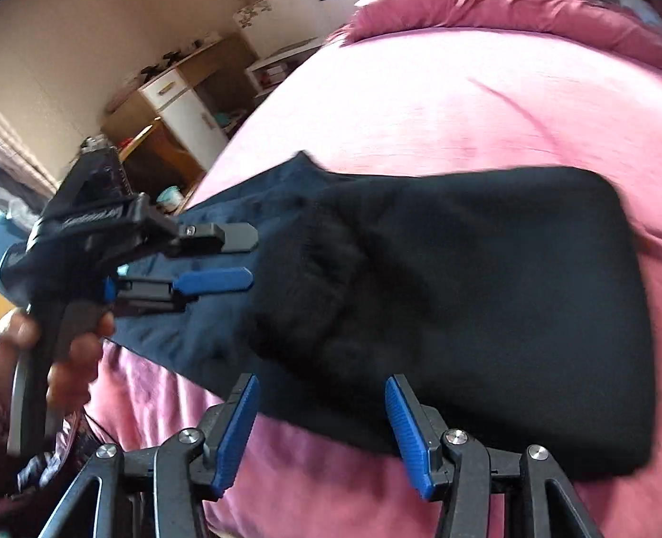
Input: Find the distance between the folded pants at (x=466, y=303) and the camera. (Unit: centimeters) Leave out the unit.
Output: 12.9
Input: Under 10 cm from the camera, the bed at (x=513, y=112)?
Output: no
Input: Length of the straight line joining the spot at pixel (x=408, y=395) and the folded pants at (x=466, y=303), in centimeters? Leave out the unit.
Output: 6.2
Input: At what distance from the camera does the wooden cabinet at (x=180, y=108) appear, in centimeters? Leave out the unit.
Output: 122.2
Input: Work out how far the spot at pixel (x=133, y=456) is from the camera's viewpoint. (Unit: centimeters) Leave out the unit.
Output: 5.7
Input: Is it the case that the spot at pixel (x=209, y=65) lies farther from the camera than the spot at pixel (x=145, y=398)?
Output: yes
